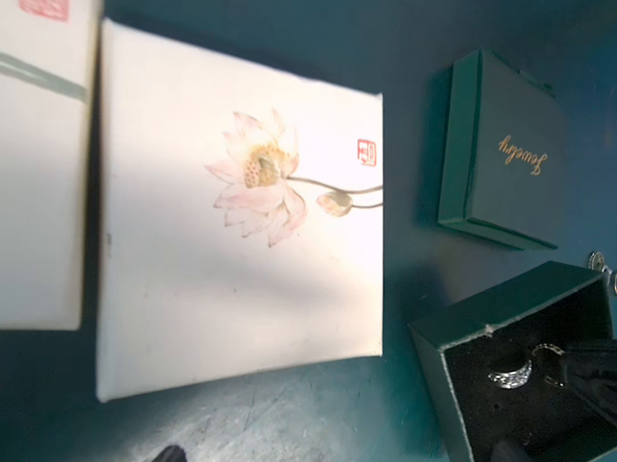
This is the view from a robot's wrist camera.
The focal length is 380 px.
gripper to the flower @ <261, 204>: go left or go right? Left
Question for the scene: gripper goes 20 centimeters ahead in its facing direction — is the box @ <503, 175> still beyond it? No
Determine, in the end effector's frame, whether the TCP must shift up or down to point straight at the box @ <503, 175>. Up
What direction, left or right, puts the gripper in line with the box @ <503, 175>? Right
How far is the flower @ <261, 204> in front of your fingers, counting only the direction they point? Approximately 4.1 centimeters
